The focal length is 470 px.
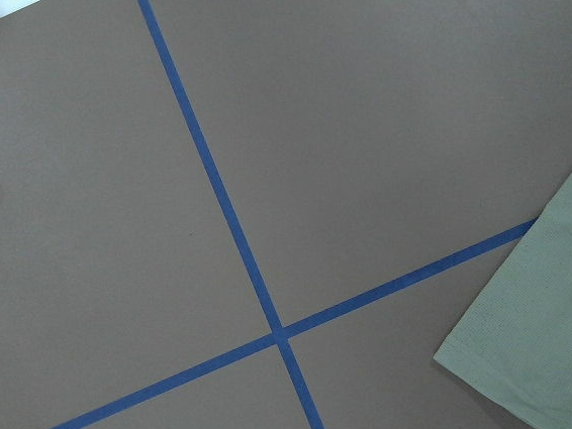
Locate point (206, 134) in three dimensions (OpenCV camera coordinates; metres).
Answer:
(-0.074, -0.074, 0.440)

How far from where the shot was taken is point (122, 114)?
0.452 m

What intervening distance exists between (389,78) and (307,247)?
175mm

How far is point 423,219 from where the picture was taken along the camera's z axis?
40.8cm

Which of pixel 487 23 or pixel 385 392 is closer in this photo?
pixel 385 392

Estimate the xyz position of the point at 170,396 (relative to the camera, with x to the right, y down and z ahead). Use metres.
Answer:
(-0.099, 0.155, 0.399)

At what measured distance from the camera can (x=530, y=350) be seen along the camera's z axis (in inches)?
14.97

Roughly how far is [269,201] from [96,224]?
16.0 centimetres

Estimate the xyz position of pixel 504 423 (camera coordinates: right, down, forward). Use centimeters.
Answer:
(17.7, 16.9, 37.3)

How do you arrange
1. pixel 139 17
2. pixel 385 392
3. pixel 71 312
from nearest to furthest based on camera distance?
pixel 385 392
pixel 71 312
pixel 139 17

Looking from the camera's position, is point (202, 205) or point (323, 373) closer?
point (323, 373)

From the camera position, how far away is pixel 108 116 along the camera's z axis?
45.2cm

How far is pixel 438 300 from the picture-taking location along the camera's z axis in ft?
1.295

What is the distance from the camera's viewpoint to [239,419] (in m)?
0.391

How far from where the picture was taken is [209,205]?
1.402 ft

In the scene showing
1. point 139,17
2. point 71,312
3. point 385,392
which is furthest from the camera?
point 139,17

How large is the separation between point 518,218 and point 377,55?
7.68 inches

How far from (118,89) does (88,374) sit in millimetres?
265

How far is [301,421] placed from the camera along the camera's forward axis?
15.21 inches

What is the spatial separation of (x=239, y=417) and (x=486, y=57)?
0.388 m

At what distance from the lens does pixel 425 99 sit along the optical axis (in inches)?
16.87

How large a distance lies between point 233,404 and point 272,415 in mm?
34
